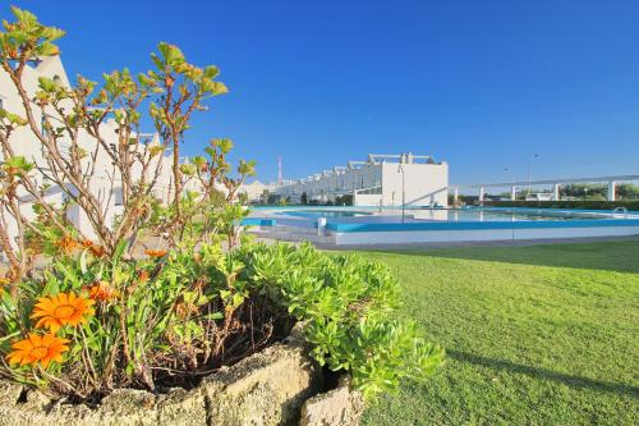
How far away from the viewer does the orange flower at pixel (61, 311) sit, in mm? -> 615 mm
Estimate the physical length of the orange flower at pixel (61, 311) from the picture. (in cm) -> 9.4 cm
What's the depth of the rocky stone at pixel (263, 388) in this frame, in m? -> 0.655 m
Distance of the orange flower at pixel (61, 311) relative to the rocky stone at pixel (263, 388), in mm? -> 313 mm
